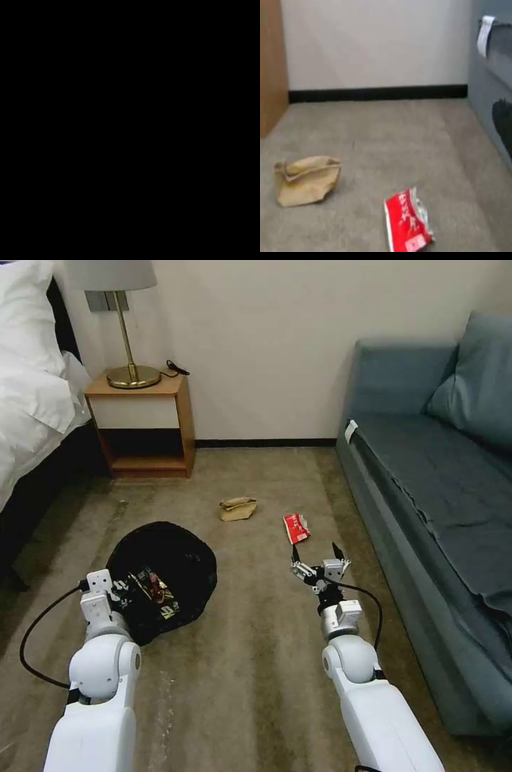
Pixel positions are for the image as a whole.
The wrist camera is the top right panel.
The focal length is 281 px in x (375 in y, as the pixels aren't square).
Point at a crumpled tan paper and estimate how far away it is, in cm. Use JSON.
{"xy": [307, 179], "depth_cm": 74.7}
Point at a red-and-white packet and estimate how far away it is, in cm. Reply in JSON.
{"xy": [408, 226], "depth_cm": 59.9}
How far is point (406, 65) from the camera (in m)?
1.27
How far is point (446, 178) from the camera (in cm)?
77.4
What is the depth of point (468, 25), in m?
1.20
